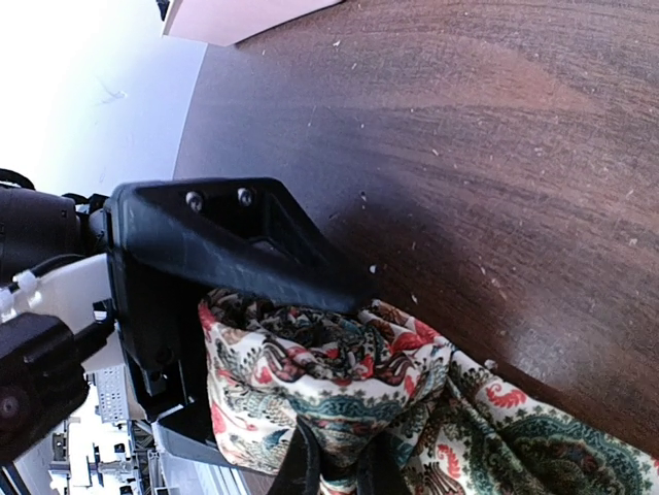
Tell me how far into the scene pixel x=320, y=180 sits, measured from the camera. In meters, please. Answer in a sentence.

It's about 0.157 metres away.

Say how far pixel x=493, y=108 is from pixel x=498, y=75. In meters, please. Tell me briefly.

Roughly 0.011 metres.

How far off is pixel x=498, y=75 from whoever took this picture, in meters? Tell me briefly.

Depth: 0.084 metres.

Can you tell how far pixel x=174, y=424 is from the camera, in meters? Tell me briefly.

Around 0.117 metres.

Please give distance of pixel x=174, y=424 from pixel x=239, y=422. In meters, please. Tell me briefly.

0.048 metres

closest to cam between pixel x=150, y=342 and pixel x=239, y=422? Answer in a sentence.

I'd say pixel x=239, y=422.

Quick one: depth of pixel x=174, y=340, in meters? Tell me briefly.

0.122 metres from the camera.

